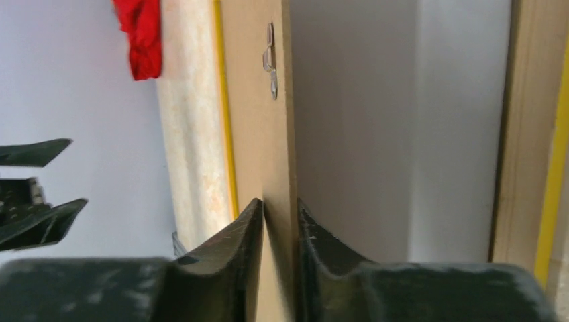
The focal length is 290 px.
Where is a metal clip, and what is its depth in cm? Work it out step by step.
Position in the image: (269, 60)
Endpoints: (267, 29), (272, 94)
Apparent span = sqrt((272 - 267)**2 + (94 - 29)**2) = 65 px
Real span ~ 2.4 cm
Distance from the camera = focal length * real span / apparent span = 290 * 2.4 / 65 = 10.7 cm
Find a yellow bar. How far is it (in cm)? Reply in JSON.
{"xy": [553, 184], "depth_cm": 12.5}
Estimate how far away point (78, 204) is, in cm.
36.5
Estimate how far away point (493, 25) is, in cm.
13.4
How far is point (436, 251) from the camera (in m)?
0.18
